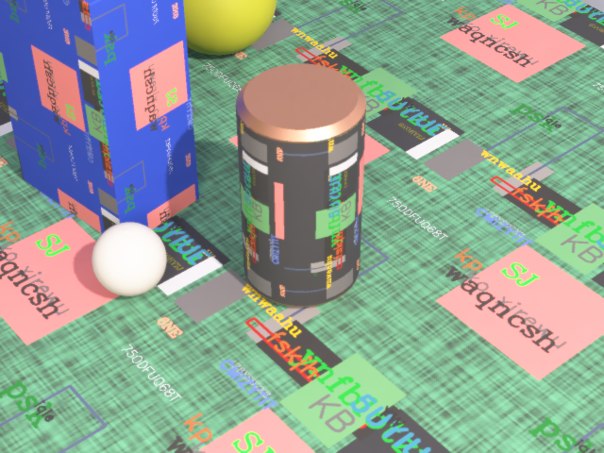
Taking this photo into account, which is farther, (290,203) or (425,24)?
(425,24)

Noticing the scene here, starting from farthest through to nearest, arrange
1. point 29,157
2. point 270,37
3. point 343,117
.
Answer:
point 270,37
point 29,157
point 343,117

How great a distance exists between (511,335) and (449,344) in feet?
0.113

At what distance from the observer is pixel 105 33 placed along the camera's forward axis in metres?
0.598

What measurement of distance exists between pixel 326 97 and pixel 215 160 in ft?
0.571

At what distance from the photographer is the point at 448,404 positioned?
0.600 meters

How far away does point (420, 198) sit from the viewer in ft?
2.370

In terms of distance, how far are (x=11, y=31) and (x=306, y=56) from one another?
25.2cm

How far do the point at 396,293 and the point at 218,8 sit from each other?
0.250 meters

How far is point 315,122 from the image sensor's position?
0.577m

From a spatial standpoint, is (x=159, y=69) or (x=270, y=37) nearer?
(x=159, y=69)

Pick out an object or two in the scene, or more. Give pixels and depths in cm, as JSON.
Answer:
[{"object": "ball", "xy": [128, 259], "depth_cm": 63.2}]

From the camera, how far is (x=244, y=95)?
0.594 meters

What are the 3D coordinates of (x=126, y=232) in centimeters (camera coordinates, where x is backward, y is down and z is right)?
(-63.8, 0.3, -9.5)

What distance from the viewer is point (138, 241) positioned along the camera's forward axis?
0.636 meters

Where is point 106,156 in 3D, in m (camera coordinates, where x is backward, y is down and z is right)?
(-0.646, -0.039, -0.107)

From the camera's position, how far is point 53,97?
2.148 ft

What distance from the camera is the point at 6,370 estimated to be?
619 mm
